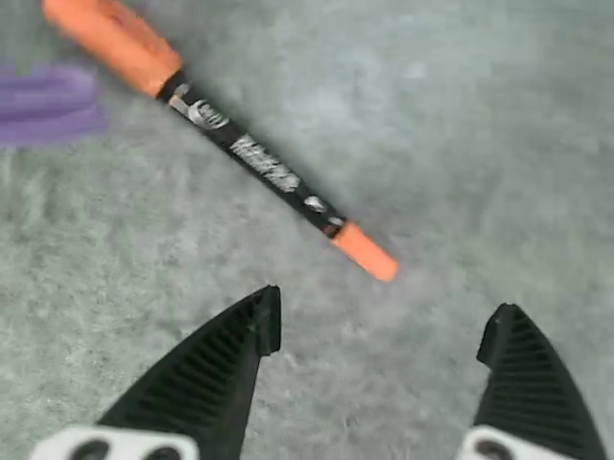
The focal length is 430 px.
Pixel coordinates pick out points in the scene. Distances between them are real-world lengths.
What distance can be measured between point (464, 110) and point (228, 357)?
0.11 meters

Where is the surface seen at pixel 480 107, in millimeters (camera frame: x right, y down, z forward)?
(61, -41, 151)

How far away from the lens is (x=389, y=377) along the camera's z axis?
0.19 metres

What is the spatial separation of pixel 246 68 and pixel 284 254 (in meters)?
0.07

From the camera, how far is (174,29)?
140 mm

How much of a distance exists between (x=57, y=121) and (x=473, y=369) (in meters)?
0.19

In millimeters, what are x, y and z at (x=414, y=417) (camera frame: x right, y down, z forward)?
(50, 85, 195)

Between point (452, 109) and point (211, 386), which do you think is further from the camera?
point (452, 109)

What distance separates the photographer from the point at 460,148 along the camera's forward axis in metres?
0.15

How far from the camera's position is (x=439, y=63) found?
0.15m

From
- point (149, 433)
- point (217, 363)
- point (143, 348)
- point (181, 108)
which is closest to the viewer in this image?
point (149, 433)

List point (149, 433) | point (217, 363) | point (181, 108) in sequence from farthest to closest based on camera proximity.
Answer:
point (181, 108)
point (217, 363)
point (149, 433)

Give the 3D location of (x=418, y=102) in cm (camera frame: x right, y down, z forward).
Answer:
(4.0, -4.3, 15.0)

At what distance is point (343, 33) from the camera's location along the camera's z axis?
0.14 m

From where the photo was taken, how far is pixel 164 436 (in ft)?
0.25

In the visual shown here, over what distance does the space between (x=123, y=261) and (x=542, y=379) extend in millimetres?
140

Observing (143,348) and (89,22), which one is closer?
(89,22)

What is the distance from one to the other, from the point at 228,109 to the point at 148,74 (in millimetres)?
28

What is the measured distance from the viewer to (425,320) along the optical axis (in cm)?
17.8

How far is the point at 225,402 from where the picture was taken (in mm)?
88

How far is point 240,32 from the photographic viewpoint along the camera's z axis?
141 mm

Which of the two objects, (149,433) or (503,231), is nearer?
(149,433)

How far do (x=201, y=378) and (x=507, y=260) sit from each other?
0.422 ft
